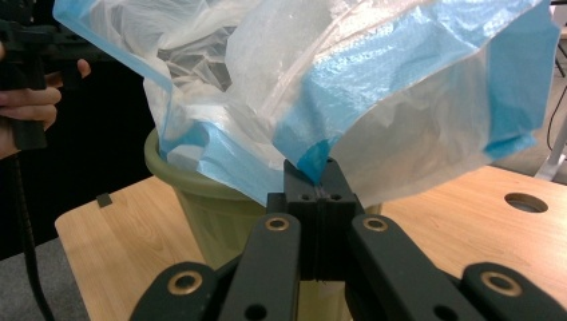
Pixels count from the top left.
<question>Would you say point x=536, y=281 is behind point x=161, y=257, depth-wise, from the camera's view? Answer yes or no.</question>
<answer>no</answer>
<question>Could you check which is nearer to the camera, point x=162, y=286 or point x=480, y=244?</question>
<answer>point x=162, y=286</answer>
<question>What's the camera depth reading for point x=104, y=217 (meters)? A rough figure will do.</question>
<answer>~0.48 m</answer>
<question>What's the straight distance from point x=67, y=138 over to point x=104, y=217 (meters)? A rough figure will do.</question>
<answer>~0.72 m</answer>
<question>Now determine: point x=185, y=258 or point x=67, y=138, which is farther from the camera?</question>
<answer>point x=67, y=138</answer>
